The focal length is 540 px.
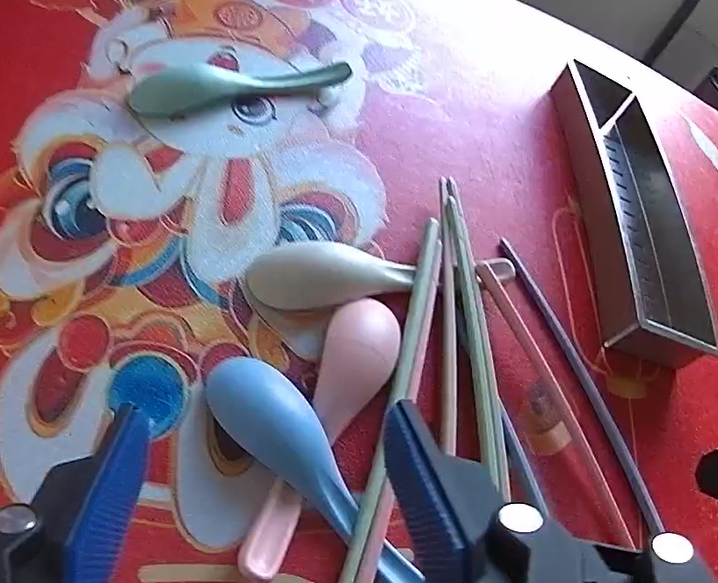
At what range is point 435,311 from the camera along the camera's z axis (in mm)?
292

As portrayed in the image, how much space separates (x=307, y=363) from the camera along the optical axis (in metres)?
0.253

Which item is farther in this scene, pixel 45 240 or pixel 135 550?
pixel 45 240

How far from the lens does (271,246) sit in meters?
0.278

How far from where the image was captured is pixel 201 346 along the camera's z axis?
23.8 centimetres

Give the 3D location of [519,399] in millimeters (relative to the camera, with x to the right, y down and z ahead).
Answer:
(90, 58, 286)

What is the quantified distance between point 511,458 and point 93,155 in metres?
0.277

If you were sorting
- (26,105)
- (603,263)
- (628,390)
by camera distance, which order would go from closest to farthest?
(26,105), (628,390), (603,263)

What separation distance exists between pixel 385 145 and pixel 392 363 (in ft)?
0.523

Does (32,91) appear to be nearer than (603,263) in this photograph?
Yes

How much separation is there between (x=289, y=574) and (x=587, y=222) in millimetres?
315

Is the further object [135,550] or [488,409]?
[488,409]

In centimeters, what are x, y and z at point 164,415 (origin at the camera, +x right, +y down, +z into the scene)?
(-8.1, 5.4, 21.6)

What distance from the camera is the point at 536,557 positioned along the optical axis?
70 mm

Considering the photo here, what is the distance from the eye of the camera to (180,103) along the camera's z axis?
11.58 inches

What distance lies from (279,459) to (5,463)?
0.115m

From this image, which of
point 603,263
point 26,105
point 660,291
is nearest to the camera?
point 26,105

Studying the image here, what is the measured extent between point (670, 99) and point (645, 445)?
511 millimetres

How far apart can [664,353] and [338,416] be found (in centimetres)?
23.6

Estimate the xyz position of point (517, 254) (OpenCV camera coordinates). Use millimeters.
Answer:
(103, -23, 340)

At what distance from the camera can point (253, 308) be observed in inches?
10.11

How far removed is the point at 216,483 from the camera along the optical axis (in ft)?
0.691

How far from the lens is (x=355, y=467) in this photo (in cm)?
23.6
